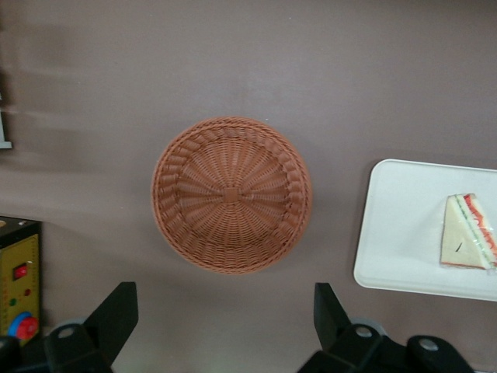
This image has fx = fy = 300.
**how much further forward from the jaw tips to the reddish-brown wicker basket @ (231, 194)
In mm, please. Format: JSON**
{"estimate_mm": 432}

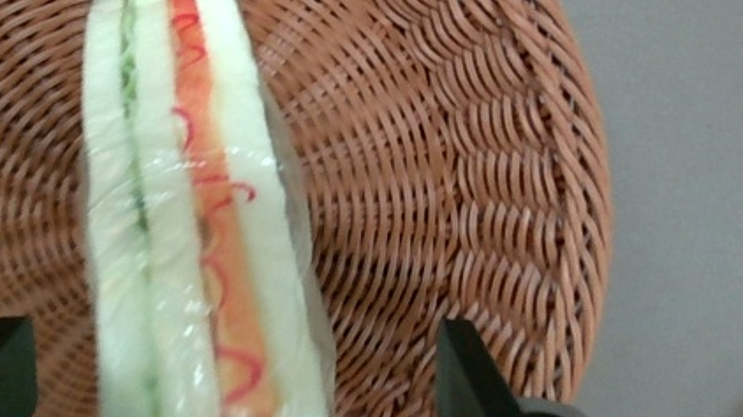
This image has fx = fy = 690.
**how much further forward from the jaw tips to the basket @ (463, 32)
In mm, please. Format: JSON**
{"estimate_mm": 74}

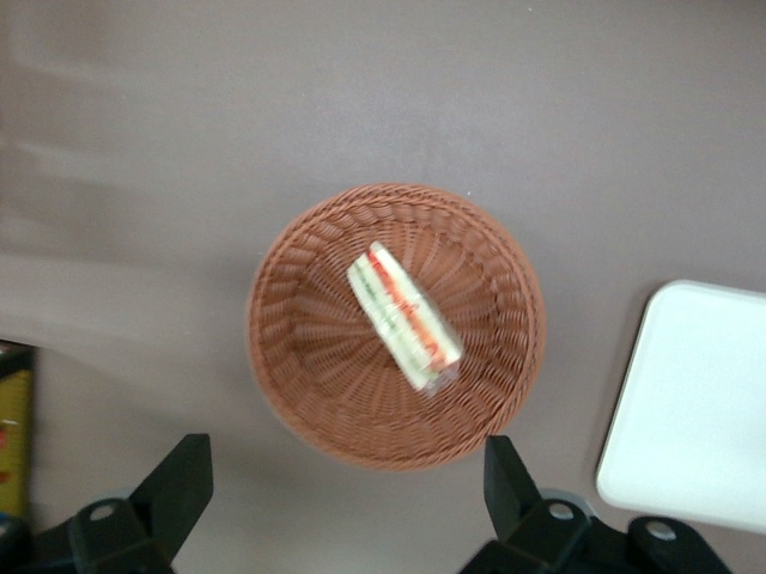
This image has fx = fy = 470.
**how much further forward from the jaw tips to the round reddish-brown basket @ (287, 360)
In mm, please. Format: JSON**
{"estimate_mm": 327}

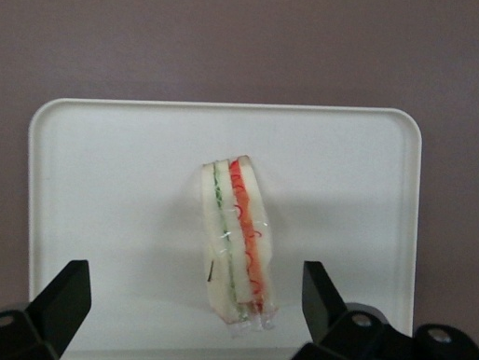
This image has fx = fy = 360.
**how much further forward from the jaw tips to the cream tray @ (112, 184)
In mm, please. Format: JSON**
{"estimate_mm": 188}

